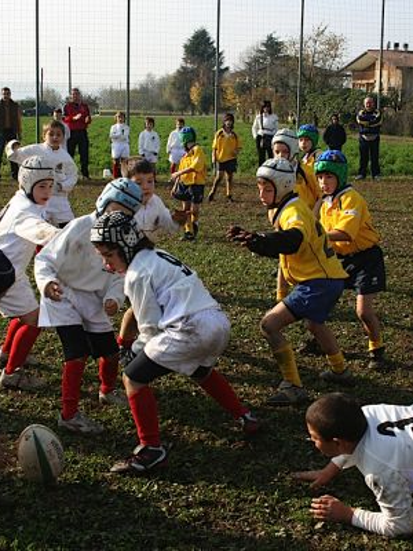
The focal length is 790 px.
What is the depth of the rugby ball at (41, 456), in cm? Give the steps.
Opposite edges: (40, 424), (40, 482)
Actual size ≈ 35.0 cm
Apparent size = 482 − 424 = 58 px
Depth = focal length × actual size ÷ apparent size = 790 × 35.0 ÷ 58 = 476.7 cm
